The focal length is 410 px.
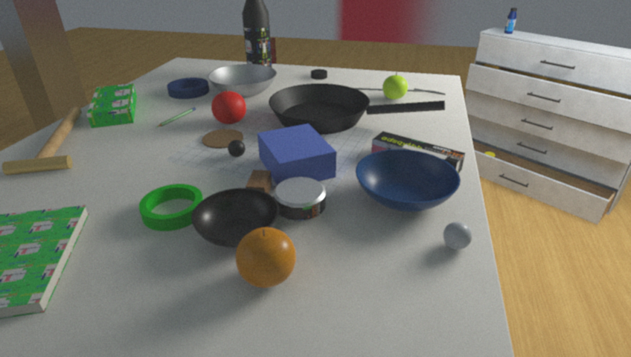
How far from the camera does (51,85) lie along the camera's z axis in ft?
8.065

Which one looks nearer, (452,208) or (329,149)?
(452,208)

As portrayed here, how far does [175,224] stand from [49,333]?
8.24 inches

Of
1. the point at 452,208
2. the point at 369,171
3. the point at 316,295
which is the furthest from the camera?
the point at 369,171

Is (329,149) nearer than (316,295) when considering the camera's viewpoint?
No

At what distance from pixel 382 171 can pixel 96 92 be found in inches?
30.45

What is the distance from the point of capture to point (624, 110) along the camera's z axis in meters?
1.793

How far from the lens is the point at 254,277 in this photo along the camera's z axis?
49.4 cm

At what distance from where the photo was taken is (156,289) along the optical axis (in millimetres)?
527

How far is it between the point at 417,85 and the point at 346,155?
477mm

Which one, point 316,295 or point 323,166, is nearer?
point 316,295

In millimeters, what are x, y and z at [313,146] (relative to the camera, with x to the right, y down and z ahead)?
(-3, -57, 742)

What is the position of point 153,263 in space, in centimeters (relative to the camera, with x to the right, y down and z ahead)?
(-22.5, 11.9, 56.8)

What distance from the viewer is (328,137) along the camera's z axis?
90.0cm

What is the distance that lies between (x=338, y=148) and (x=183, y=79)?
0.575 m

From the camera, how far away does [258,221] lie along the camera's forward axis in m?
0.640

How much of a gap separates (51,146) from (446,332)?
31.67 inches

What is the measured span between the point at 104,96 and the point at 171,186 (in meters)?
0.485

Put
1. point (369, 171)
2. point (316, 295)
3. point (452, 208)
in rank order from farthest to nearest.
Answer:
point (369, 171) → point (452, 208) → point (316, 295)

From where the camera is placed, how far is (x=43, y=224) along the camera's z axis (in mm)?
613

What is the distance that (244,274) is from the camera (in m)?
0.501

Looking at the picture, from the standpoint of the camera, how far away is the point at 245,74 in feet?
3.914

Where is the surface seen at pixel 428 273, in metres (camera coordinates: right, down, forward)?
(0.153, 0.128, 0.549)
